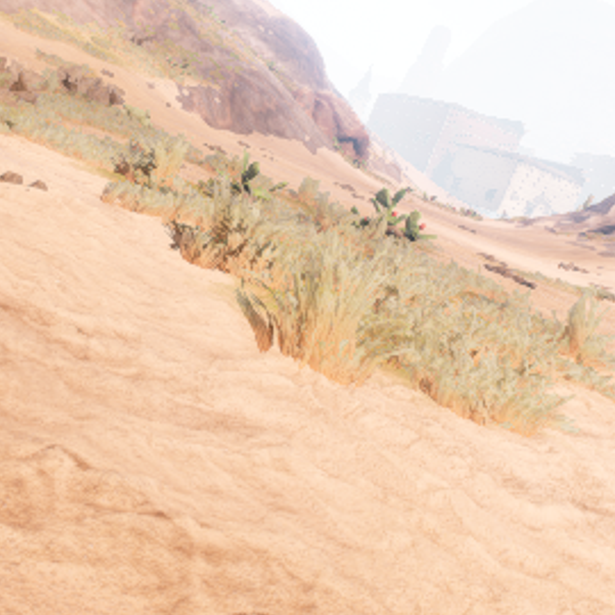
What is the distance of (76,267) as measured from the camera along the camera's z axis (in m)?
2.58

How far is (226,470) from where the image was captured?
164cm

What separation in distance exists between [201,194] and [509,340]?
305 centimetres

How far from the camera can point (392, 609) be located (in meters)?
1.44

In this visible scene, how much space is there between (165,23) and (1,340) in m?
25.7

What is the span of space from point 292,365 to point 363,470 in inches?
23.4

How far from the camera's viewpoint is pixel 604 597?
6.16ft

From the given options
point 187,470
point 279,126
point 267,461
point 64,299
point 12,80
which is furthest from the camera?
point 279,126

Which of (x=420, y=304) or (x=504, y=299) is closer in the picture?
(x=420, y=304)

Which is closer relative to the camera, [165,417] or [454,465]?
[165,417]

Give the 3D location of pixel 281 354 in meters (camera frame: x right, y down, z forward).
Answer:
(-0.11, 0.15, 2.62)

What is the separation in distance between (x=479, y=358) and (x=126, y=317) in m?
2.25

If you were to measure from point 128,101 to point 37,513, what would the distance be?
48.7ft

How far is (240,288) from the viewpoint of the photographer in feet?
11.1

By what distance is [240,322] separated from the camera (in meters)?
2.84

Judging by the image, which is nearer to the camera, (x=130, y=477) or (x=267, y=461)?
(x=130, y=477)

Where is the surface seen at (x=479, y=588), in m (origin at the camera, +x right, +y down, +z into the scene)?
(0.33, 0.55, 1.63)

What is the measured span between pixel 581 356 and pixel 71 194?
11.1ft

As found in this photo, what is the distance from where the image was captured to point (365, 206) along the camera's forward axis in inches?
551

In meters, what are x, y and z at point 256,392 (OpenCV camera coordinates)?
(-0.16, 0.23, 2.11)

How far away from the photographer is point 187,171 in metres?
7.82

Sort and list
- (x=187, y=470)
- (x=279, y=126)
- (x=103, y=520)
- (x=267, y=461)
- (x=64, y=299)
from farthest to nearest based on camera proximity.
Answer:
(x=279, y=126), (x=64, y=299), (x=267, y=461), (x=187, y=470), (x=103, y=520)

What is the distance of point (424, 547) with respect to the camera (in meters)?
1.69
